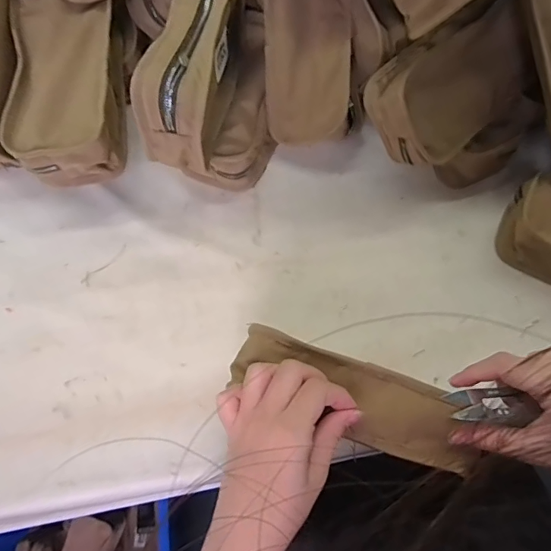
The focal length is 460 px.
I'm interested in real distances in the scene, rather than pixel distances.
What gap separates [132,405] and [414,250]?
11.98 inches

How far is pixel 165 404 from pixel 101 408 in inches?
2.16

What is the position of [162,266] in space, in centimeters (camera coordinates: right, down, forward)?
(-10.8, -0.7, 45.1)

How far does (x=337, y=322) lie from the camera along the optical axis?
42.5 centimetres

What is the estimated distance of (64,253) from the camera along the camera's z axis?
1.500 ft

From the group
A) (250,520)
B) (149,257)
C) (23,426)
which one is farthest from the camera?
(149,257)

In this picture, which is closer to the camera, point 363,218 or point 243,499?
point 243,499

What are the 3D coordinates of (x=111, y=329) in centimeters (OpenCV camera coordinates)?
(-14.9, 5.1, 42.7)

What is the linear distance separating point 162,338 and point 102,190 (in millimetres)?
172

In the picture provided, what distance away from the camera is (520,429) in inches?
11.08

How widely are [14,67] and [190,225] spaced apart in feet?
0.658

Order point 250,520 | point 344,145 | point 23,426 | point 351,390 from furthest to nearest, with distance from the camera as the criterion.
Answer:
point 344,145 → point 23,426 → point 351,390 → point 250,520

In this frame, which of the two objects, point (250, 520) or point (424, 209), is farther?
point (424, 209)

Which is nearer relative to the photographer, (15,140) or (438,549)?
(15,140)

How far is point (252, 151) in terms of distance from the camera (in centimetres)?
45.5

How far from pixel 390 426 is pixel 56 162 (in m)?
0.360

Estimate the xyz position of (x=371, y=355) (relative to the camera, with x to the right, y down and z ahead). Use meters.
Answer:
(0.089, 0.074, 0.410)

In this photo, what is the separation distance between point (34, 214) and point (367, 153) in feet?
1.132

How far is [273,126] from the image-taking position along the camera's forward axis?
47.7cm

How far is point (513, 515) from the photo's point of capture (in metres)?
0.514

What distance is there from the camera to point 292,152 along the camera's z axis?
50.2cm

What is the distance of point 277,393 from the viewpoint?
0.936ft

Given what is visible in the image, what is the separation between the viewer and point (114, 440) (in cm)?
38.7
